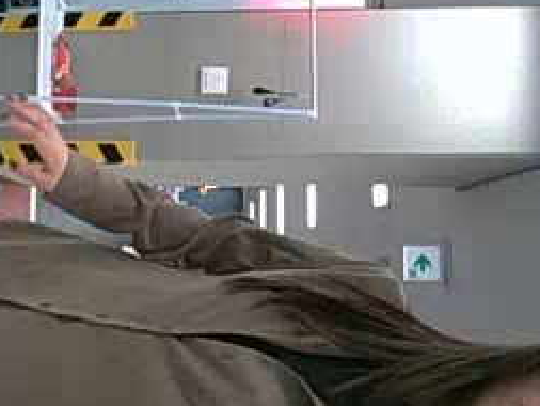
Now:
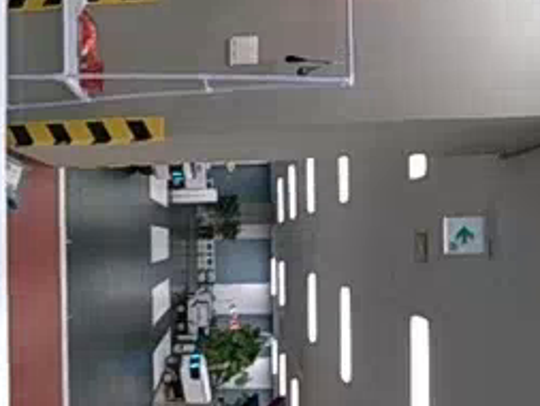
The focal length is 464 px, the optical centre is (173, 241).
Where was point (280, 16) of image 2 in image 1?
[250, 49]
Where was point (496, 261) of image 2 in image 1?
[451, 287]
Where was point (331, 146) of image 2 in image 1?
[298, 174]
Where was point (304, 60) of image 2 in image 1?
[270, 92]
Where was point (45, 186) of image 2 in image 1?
[16, 205]
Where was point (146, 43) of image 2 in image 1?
[120, 70]
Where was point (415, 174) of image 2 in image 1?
[378, 202]
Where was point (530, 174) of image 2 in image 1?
[482, 206]
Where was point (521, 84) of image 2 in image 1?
[471, 123]
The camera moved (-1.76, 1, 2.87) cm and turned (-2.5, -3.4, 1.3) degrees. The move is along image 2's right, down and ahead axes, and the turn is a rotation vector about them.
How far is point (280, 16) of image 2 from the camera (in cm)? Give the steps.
In image 1: (250, 49)
Lens distortion: small
Without the rotation = (250, 49) rotated by (2.5, 3.4, -1.3) degrees = (276, 20)
Parallax in x = 276 - 280 = -4 px, too small to triangulate
Depth ≈ 202.3 cm
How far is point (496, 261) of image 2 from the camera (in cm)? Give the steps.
In image 1: (451, 287)
Lens distortion: small
Without the rotation = (451, 287) rotated by (2.5, 3.4, -1.3) degrees = (490, 261)
Parallax in x = 490 - 496 = -6 px, too small to triangulate
Depth ≈ 276.6 cm
